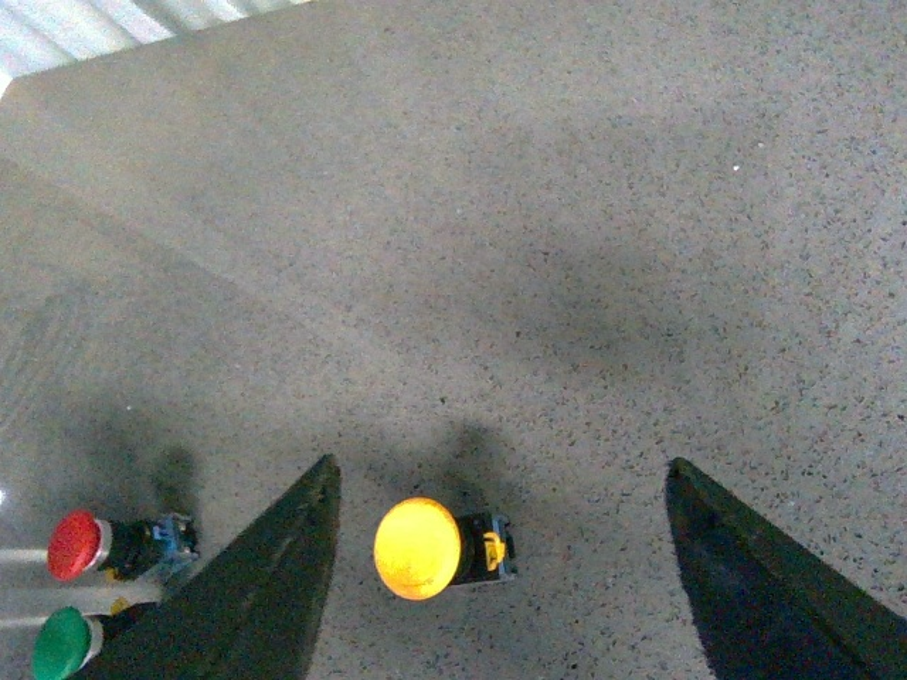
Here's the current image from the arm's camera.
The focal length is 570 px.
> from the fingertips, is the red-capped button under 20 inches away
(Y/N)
Y.
